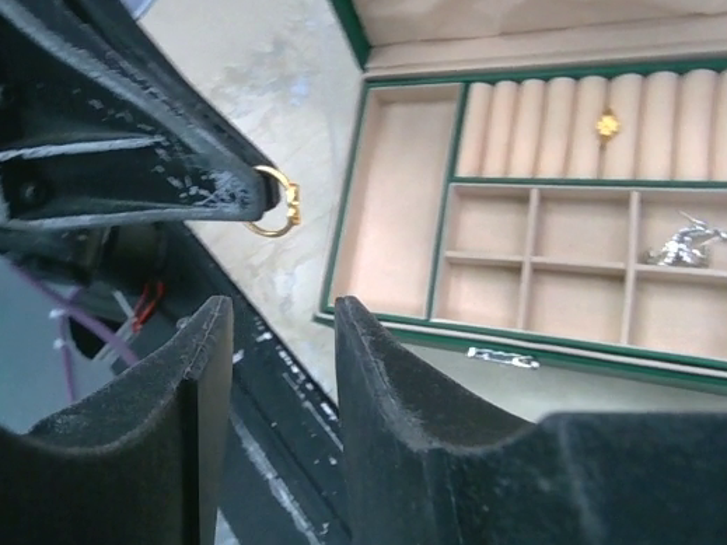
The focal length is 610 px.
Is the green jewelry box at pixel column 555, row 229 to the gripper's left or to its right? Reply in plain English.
The answer is right.

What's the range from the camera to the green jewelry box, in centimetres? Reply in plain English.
Roughly 33.5 cm.

